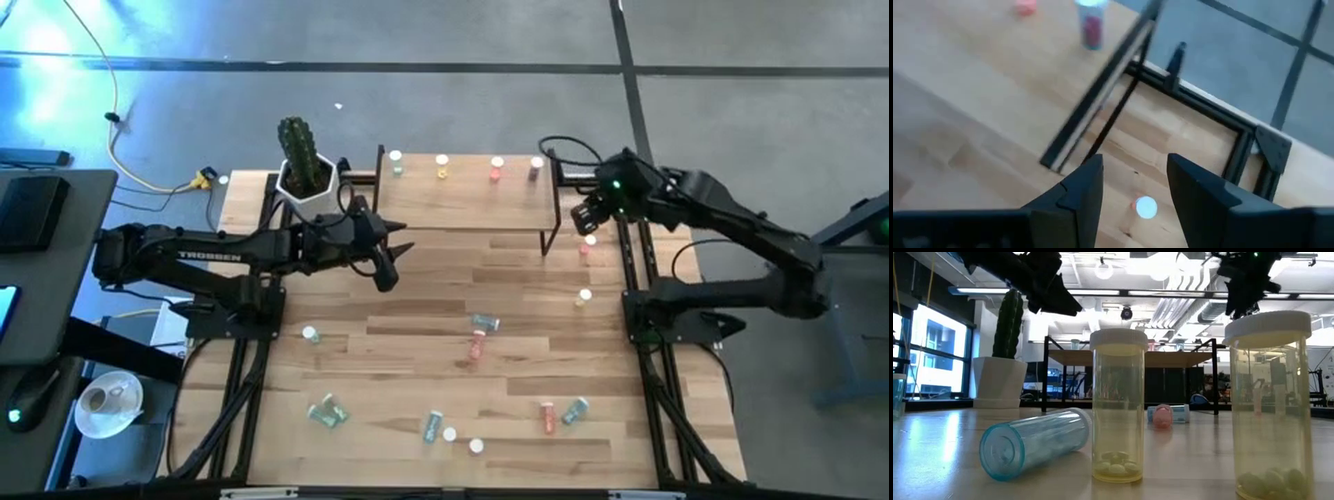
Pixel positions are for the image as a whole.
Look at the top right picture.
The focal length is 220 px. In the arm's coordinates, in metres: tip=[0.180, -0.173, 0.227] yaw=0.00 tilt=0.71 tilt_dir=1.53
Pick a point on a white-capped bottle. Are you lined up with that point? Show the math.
White-capped bottle: at (1146, 207)
Where the gripper would land, going straight down: (1119, 192)
Offset right in the image: about 0.030 m
Offset up in the image: about -0.022 m
Image right, in the arm's axes = (cos(yaw), sin(yaw)) = (cos(0.00), sin(0.00)) = (1.000, 0.000)
Image up, in the arm's axes = (-sin(yaw), cos(yaw)) = (0.000, 1.000)
Move = offset right * image right + offset up * image up = 0.030 * (1.000, 0.000) + (-0.022) * (0.000, 1.000) = (0.030, -0.022) m
New position = tip + move = (0.180, -0.173) + (0.030, -0.022) = (0.210, -0.195) m
Length of the move = sqrt(0.030^2 + (-0.022)^2) = 0.037 m
Lined up (within 0.02 m)? 0.037 >= 0.02, so no
